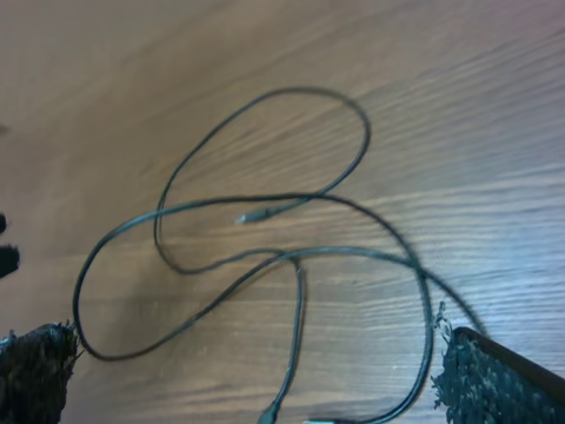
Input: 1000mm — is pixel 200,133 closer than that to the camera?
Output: Yes
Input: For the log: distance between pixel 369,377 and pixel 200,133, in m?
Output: Roughly 0.363m
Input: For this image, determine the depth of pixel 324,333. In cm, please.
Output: Roughly 33.5cm
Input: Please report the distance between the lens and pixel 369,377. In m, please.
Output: Roughly 0.305m
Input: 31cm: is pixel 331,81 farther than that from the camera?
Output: Yes
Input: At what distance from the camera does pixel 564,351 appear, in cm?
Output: Roughly 24.9cm
